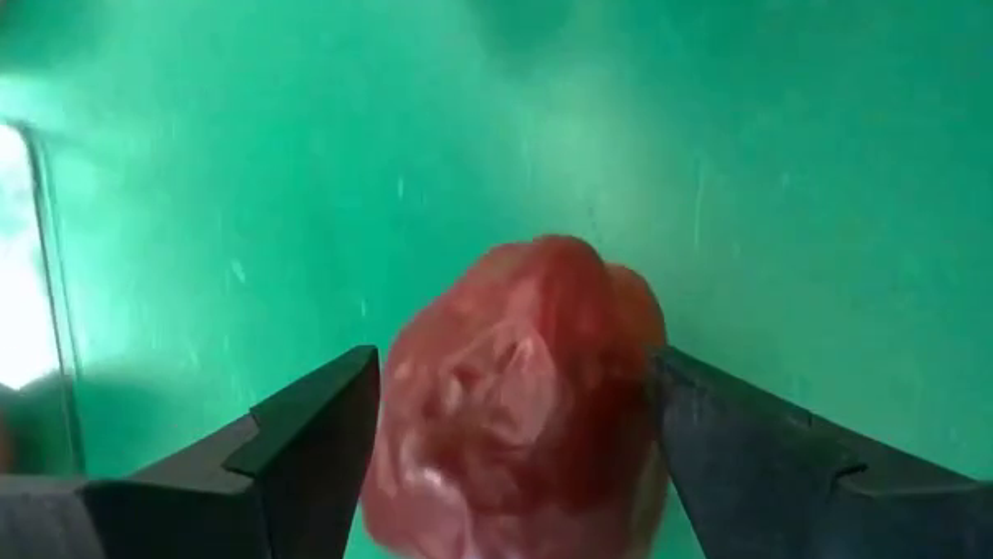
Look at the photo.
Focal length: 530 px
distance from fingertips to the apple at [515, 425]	1.1 cm
